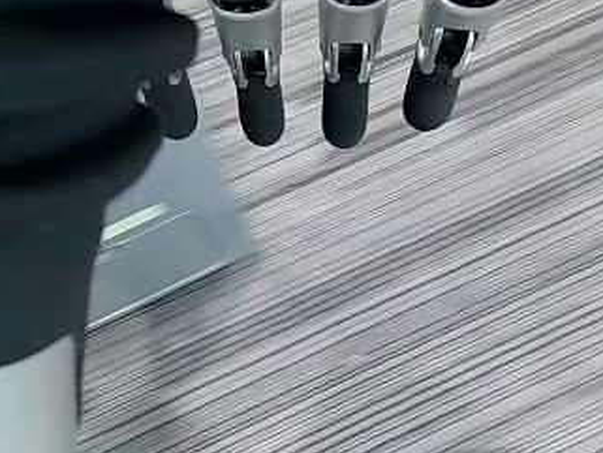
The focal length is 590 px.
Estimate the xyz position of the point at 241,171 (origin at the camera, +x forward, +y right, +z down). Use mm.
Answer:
(549, -56, -49)

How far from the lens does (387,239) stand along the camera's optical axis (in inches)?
19.96

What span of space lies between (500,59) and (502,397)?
32.3 centimetres

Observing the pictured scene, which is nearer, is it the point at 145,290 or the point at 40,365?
the point at 40,365

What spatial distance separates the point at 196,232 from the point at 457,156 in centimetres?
24.8

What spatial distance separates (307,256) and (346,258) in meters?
0.03

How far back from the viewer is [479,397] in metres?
0.44

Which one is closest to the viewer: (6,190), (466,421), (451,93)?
(6,190)

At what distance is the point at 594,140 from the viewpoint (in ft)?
1.75

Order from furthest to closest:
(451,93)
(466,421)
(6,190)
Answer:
(466,421), (451,93), (6,190)

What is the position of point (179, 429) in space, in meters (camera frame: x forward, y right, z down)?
(0.446, -0.095, 0.157)

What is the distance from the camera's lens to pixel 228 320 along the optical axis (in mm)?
483

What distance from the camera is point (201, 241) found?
17.93 inches

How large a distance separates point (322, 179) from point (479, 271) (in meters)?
0.16

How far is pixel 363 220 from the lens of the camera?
20.39 inches

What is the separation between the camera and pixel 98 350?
0.48 m

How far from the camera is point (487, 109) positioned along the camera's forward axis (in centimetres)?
55.9

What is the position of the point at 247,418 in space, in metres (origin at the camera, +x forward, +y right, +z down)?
(0.446, -0.042, 0.148)

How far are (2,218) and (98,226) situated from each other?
1.9 centimetres

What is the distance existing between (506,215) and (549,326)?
101 millimetres

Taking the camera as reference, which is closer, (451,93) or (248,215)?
(451,93)

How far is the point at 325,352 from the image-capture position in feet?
1.52
